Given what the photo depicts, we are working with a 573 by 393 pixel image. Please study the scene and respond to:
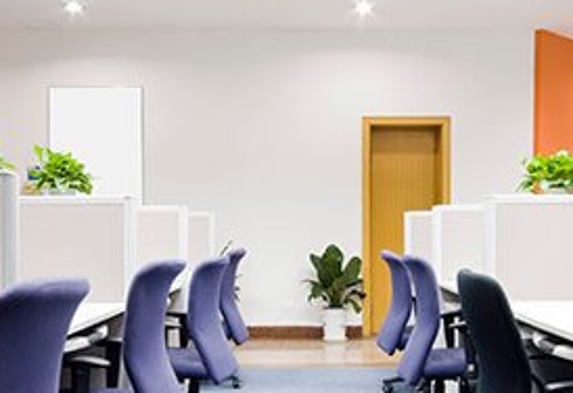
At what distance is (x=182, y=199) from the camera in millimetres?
6636

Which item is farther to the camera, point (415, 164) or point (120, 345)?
point (415, 164)

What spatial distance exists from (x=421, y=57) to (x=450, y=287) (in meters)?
3.52

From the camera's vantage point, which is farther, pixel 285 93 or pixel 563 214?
pixel 285 93

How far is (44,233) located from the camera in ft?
9.39

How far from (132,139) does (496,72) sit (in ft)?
9.87

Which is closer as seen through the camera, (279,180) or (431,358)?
(431,358)

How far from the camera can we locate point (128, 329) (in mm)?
2080

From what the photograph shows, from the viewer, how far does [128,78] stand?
6.64m

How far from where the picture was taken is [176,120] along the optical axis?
261 inches

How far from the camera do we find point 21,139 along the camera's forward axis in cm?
664

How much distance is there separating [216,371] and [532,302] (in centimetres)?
117

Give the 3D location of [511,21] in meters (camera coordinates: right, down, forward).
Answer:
(1.76, -1.36, 6.44)

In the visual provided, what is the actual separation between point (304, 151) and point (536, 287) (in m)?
3.92

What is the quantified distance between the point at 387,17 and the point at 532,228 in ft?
12.3

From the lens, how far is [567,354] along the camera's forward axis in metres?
1.79

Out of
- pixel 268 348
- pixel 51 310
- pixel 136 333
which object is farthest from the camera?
pixel 268 348

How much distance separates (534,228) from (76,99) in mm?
4663

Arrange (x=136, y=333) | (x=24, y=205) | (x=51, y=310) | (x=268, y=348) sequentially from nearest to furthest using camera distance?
(x=51, y=310), (x=136, y=333), (x=24, y=205), (x=268, y=348)

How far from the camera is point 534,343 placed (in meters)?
2.08

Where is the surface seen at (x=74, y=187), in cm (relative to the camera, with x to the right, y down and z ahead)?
(-93, -4, 357)

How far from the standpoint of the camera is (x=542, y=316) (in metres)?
2.17

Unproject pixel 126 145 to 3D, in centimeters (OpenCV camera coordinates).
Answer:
(-130, -41, 663)
